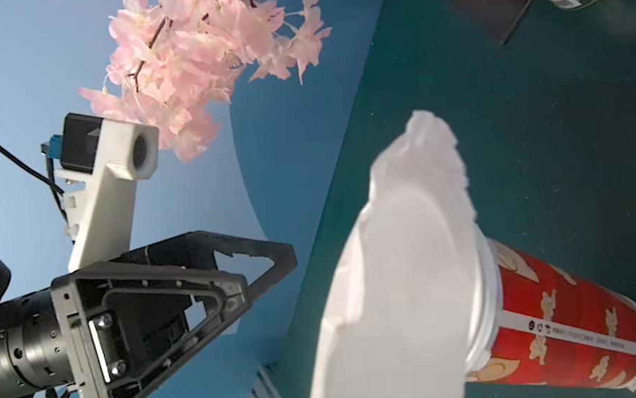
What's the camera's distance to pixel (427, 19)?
0.634 meters
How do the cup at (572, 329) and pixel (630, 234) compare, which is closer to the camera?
the cup at (572, 329)
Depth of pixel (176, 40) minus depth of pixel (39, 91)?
-0.239 meters
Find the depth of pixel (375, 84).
0.710 meters
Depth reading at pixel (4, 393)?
0.279 meters
